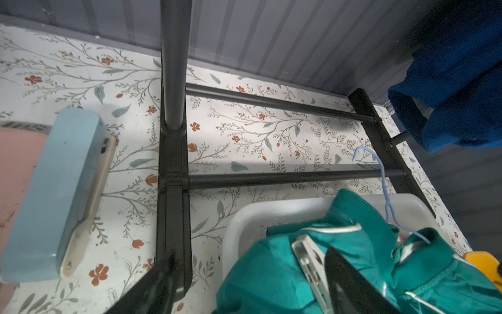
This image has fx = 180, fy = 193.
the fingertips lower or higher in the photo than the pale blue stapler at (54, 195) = lower
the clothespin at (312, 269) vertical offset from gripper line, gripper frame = down by 32 mm
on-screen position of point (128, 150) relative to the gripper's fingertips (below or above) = above
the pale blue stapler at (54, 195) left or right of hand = left
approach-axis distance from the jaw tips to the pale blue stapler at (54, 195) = 61 mm
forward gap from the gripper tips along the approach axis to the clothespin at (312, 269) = 14 mm
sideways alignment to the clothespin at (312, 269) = right by 43 mm
